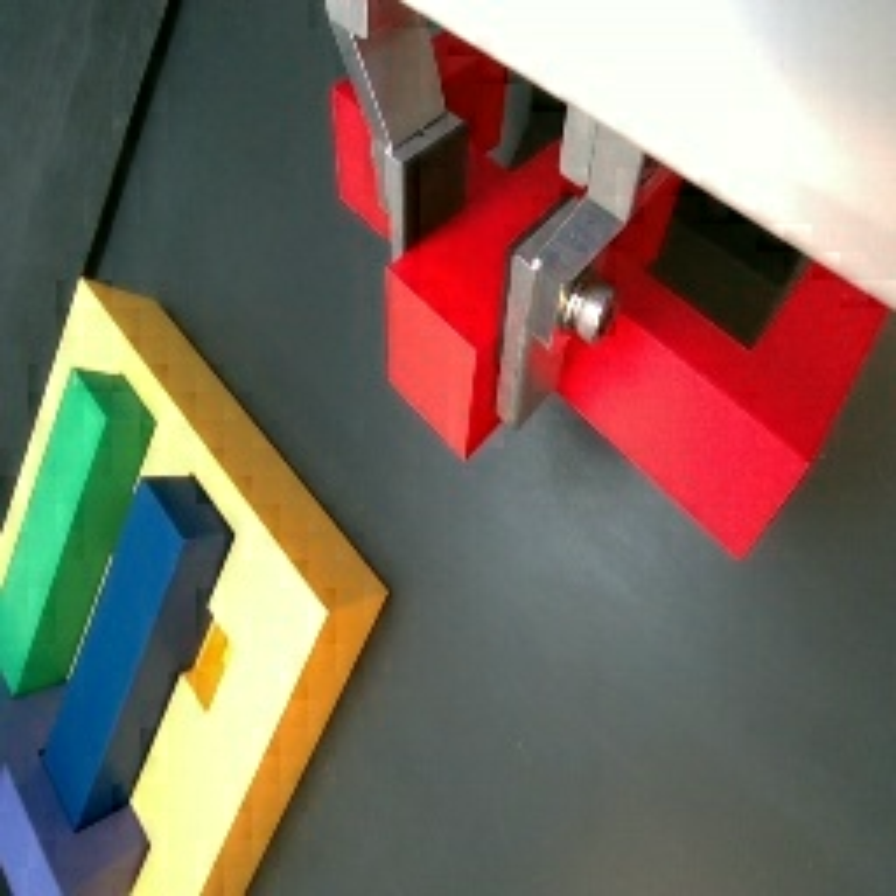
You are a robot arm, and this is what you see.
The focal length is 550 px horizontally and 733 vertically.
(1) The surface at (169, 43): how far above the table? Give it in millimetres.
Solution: 0
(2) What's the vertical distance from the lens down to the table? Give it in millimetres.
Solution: 245
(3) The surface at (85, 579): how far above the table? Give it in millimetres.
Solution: 63
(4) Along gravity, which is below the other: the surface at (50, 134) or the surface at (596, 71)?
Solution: surface at (50, 134)
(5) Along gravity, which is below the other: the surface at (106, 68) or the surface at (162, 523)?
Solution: surface at (106, 68)
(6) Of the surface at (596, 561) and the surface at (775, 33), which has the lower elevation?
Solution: surface at (596, 561)
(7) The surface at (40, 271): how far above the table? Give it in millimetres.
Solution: 27
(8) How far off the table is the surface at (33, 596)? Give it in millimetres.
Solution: 82
